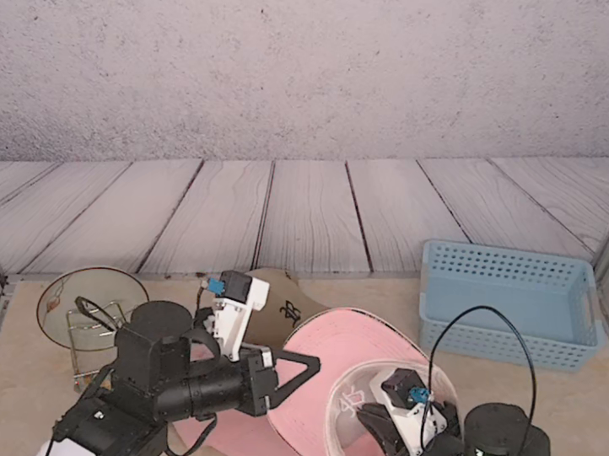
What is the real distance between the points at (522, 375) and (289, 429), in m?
0.571
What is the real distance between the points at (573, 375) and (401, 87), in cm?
55.7
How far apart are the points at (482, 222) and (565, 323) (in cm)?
23.4
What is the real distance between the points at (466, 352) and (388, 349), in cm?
44.5
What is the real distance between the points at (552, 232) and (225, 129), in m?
0.641
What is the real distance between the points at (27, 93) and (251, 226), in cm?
43.3
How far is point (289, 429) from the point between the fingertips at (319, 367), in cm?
7.4
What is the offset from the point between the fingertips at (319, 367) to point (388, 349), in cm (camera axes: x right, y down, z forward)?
7.5, -2.0, -0.3
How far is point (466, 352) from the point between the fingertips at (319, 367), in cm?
48.2
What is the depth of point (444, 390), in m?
0.731
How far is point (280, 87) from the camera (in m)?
0.985
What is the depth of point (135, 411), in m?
0.594
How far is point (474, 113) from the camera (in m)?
1.010
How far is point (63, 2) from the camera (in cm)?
88.8
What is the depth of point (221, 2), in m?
0.889
